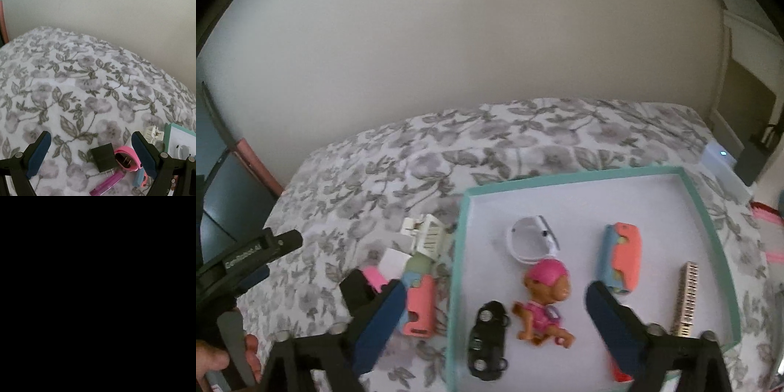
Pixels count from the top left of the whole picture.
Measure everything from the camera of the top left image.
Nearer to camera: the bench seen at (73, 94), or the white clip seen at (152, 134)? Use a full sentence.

Checking the bench seen at (73, 94) against the white clip seen at (152, 134), the one with less depth is the white clip.

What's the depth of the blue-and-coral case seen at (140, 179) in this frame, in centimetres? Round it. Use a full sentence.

Seen from the camera, the blue-and-coral case seen at (140, 179) lies at a depth of 16 centimeters.

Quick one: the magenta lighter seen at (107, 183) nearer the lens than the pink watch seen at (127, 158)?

yes

